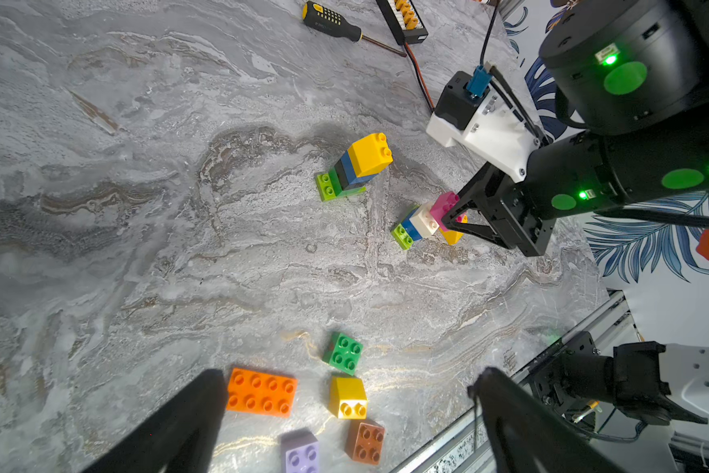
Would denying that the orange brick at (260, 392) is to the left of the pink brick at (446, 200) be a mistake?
Yes
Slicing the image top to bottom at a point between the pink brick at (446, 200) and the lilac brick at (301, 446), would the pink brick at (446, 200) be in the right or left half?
Right
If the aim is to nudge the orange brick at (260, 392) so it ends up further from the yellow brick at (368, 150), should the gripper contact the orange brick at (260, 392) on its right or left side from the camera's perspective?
Right
